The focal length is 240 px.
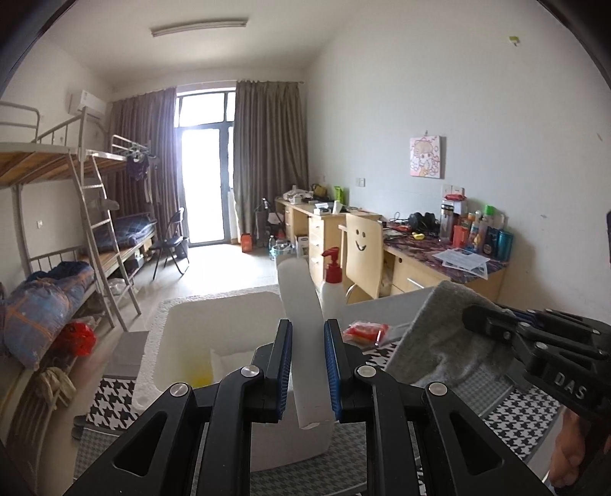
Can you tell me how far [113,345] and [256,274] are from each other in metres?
1.712

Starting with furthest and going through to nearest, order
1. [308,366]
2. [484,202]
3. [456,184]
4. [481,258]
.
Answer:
[456,184] > [484,202] > [481,258] > [308,366]

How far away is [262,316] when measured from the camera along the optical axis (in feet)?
0.969

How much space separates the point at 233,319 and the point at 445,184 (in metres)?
1.502

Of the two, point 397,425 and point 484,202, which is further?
point 484,202

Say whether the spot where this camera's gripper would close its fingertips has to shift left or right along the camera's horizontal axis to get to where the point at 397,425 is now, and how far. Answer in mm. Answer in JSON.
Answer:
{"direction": "right", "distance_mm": 26}

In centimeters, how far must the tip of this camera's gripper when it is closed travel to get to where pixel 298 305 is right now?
1.3

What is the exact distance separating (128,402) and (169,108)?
12.944 ft

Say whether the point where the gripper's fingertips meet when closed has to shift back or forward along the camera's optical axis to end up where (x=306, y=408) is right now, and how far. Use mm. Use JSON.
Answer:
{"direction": "back", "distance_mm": 31}

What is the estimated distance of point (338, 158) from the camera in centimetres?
258.4

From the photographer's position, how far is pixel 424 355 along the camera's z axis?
14.8 centimetres

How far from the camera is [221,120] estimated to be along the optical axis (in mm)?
3055

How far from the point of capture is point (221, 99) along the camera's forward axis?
114.72 inches

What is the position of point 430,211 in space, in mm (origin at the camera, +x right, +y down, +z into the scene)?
(844, -373, 1426)

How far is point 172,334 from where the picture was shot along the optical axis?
9.09 inches

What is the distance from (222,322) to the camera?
0.923 feet

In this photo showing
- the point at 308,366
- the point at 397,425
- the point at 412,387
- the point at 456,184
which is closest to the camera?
the point at 397,425

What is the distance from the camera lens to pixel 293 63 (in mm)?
2751

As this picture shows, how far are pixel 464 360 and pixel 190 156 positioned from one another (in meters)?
3.970

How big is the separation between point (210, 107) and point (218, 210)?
5.804 feet

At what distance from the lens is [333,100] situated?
2384mm

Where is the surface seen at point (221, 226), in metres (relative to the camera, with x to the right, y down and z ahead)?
(-1.400, -0.647, 3.640)

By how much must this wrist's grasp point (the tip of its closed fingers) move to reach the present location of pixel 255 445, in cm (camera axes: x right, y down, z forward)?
(-4.7, 13.0, 3.6)

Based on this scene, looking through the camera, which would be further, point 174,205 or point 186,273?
point 174,205

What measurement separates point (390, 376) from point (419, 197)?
1.716m

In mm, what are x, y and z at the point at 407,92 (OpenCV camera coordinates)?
(765, -1327, 1308)

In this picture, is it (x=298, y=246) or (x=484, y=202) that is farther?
(x=298, y=246)
